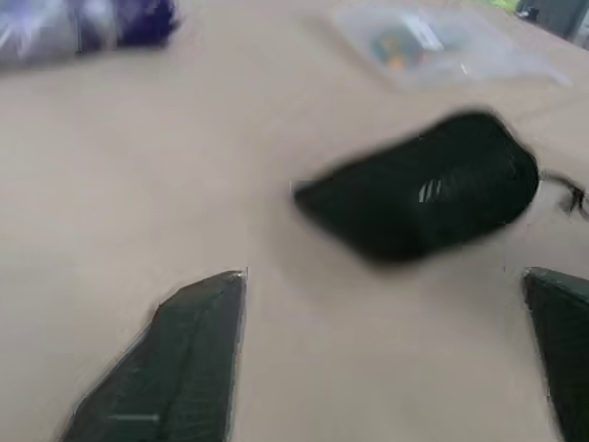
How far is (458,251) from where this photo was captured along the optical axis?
0.265 meters

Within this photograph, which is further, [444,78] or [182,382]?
[444,78]

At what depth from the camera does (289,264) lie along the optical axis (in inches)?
9.13

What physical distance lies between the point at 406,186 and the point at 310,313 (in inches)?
2.82

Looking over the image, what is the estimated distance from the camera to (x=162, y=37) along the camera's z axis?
0.370m

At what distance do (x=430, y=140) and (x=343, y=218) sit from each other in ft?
0.197

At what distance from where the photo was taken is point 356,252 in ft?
0.812

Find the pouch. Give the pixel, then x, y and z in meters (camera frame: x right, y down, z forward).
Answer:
(422, 198), at (0.056, -0.010, 0.232)

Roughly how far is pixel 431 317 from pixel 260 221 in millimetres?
89

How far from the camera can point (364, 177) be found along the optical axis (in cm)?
24.6

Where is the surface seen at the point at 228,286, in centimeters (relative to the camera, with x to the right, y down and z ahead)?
(-1.1, 1.1, 9.2)

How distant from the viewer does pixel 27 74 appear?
12.41 inches

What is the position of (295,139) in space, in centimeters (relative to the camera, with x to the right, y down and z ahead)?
(0.1, -4.8, 31.6)

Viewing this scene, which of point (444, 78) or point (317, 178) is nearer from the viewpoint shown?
point (317, 178)

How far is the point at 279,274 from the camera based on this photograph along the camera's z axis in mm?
226

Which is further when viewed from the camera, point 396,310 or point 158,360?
point 396,310

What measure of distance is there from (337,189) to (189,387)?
7.47 inches

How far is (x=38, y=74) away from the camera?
31.8 centimetres
